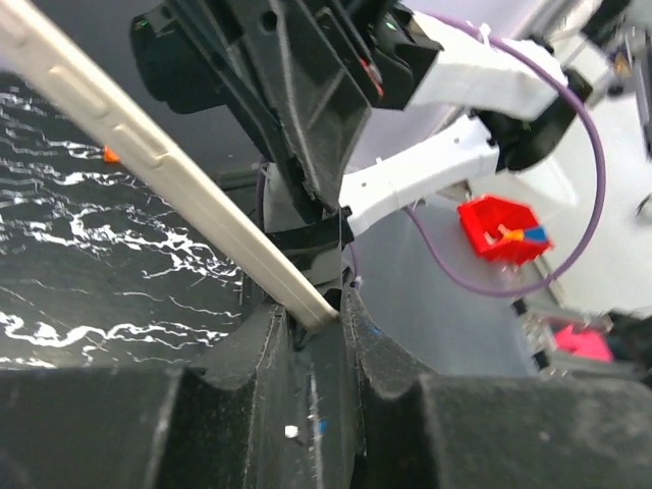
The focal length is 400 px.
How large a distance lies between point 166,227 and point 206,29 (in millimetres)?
403

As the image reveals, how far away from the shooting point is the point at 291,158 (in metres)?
0.159

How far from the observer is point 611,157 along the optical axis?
2029 millimetres

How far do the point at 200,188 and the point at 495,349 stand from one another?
0.690 meters

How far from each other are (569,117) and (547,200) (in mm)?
703

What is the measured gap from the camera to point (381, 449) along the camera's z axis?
0.051m

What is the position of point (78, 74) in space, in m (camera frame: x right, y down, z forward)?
(-0.054, -0.039, 0.089)

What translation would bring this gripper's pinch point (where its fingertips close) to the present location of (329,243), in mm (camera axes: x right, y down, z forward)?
(7, -20, 22)

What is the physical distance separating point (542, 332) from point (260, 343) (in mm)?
815

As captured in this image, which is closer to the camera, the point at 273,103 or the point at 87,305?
the point at 273,103

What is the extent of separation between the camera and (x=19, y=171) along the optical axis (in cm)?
49.1

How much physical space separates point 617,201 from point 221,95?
2.378m

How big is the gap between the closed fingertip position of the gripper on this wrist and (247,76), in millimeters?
96

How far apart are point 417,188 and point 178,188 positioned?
1.315 feet

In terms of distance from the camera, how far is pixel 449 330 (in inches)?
25.94

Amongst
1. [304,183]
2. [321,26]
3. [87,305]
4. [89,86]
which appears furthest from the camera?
[87,305]

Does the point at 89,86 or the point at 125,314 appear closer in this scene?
the point at 89,86

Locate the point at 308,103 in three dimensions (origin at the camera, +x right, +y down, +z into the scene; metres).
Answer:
(-0.005, -0.063, 0.174)

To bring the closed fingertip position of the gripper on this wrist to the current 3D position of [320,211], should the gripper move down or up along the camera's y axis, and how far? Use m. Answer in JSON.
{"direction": "up", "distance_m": 0.033}

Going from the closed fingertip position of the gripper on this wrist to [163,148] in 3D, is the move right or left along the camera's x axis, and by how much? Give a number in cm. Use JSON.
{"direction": "left", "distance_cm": 3.7}

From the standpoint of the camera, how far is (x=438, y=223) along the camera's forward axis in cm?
82.7

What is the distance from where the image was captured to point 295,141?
157mm

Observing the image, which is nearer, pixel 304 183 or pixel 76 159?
pixel 304 183

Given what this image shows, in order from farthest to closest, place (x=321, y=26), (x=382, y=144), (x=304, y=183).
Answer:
(x=382, y=144)
(x=321, y=26)
(x=304, y=183)

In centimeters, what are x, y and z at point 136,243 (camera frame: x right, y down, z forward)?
(-23.1, -0.5, 50.3)

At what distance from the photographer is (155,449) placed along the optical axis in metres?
0.030

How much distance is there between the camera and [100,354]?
411 mm
